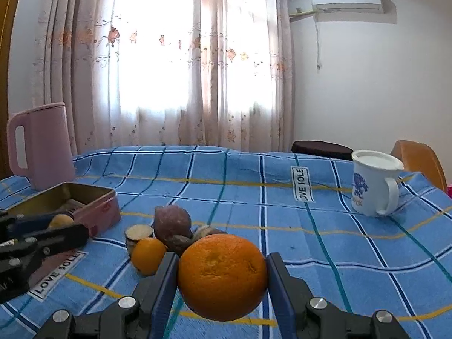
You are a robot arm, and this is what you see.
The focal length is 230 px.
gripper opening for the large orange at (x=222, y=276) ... 4.2 centimeters
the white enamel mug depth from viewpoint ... 31.6 centimeters
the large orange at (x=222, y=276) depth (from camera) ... 9.7 centimeters
